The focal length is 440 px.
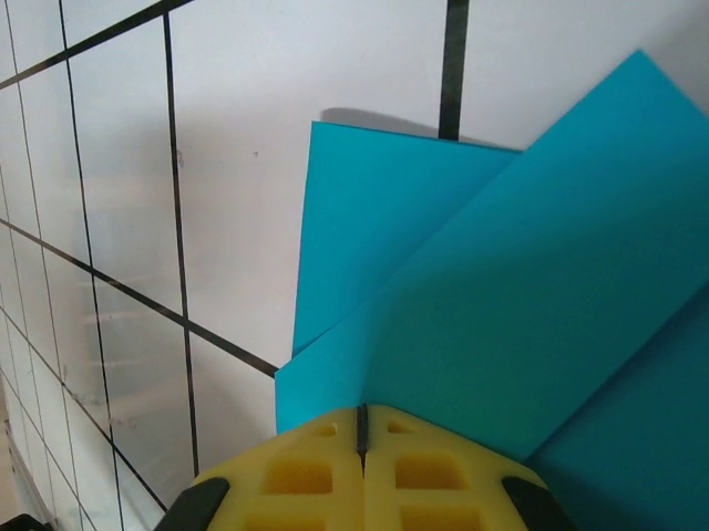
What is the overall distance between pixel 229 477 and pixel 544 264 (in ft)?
0.182

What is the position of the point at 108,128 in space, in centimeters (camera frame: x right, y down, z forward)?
(-9.9, -5.7, 17.4)

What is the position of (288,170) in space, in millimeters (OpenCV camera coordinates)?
(-15, -23, 102)

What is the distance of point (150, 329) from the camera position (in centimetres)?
17.6

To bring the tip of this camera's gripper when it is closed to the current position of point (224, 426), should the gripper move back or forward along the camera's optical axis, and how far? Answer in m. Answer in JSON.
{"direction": "forward", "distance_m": 0.051}

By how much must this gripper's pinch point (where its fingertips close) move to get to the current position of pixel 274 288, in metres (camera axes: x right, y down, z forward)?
(-0.023, -0.030, 0.020)

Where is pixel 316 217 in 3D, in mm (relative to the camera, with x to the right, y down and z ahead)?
(-8, -11, 95)

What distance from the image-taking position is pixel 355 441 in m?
0.074

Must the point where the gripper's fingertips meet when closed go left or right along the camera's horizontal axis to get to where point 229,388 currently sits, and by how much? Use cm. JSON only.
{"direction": "left", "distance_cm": 4.1}

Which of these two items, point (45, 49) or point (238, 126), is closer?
point (238, 126)

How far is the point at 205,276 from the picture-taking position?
137mm

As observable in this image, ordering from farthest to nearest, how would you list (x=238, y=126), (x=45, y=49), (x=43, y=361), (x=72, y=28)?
(x=43, y=361)
(x=45, y=49)
(x=72, y=28)
(x=238, y=126)

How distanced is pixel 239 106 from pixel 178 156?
0.122ft

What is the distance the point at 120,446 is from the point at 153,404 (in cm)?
7.0

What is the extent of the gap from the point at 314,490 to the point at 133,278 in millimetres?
142

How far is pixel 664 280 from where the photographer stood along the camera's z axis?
0.054 m

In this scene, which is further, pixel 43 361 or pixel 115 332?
pixel 43 361

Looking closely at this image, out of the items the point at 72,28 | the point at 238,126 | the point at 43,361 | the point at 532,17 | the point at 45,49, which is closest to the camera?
the point at 532,17

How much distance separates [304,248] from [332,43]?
0.140 ft

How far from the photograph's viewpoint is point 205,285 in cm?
13.8

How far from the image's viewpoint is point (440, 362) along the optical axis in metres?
0.078

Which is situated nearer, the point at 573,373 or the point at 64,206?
the point at 573,373

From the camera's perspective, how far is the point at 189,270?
144 millimetres

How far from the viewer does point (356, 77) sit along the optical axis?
0.084 meters

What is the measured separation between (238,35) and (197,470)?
150 mm

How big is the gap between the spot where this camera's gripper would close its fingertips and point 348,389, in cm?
0.9

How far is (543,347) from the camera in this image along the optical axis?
6.5 cm
